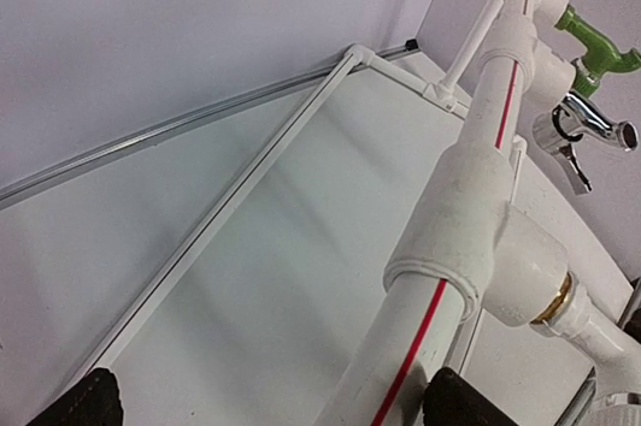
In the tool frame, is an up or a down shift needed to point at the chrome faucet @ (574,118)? up
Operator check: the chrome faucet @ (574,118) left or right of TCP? right
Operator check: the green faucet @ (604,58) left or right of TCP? right
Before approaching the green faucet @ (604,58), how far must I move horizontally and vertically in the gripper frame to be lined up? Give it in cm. right: 30 cm, up: 7 cm
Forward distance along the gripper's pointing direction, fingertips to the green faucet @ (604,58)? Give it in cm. 25 cm
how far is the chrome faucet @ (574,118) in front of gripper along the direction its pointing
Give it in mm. 156 mm
